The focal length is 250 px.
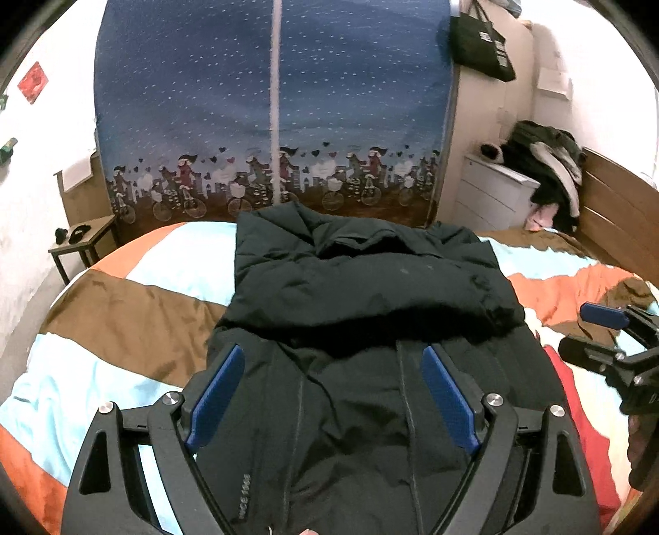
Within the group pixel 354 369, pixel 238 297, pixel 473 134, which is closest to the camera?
pixel 354 369

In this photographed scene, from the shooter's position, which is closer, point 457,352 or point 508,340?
point 457,352

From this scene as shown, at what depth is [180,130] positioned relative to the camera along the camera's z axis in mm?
677

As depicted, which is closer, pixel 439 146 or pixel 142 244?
pixel 142 244

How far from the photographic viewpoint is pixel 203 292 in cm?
36.1

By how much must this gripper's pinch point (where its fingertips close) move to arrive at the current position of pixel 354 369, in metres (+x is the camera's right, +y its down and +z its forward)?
(0.028, 0.077, 0.161)

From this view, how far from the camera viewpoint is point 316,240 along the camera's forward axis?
17.81 inches

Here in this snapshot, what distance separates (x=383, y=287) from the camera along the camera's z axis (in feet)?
1.048

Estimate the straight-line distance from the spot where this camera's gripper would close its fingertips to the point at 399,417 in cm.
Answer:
17.7

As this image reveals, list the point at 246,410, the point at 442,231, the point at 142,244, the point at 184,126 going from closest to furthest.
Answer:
the point at 246,410
the point at 142,244
the point at 442,231
the point at 184,126

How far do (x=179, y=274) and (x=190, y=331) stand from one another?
104 millimetres

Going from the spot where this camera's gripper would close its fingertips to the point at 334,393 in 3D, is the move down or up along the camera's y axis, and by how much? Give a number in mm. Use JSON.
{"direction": "down", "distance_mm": 93}

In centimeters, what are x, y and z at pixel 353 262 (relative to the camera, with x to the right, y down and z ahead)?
(3.2, -2.1, 36.6)

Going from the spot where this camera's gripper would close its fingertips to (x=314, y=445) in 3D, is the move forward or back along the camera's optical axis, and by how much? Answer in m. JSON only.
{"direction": "forward", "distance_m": 0.087}

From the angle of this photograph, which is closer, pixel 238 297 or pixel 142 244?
pixel 238 297

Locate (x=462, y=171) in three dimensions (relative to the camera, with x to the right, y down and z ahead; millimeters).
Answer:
(706, -566, 1146)

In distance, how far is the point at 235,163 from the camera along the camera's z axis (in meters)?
0.808

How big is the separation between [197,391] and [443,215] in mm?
1459

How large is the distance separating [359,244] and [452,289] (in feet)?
0.559

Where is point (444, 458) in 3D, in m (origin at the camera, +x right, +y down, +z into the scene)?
(0.119, 0.191, 0.196)

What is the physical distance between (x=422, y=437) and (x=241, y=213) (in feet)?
1.530

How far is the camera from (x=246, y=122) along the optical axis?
731 millimetres

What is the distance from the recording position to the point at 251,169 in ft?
2.744

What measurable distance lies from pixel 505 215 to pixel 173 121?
1.407 metres

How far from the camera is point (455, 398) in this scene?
0.076m

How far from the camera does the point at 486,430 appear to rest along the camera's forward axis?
58 millimetres

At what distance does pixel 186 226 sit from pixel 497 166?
124.5cm
